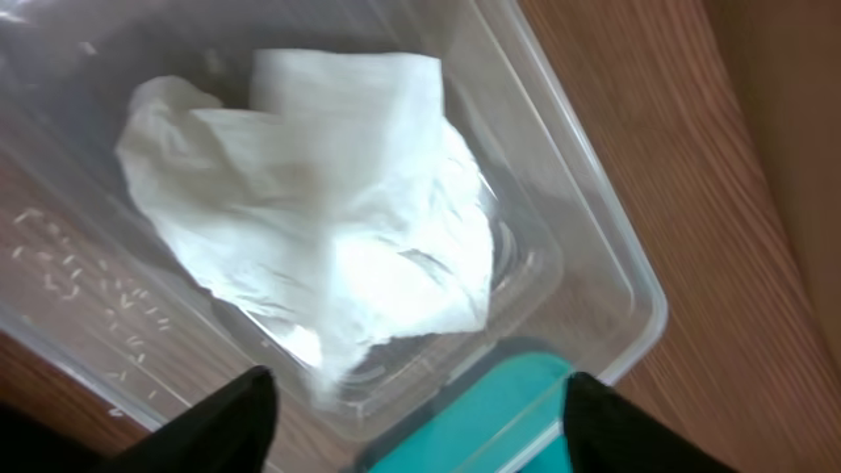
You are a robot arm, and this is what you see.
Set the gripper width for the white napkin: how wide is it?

16.2 cm

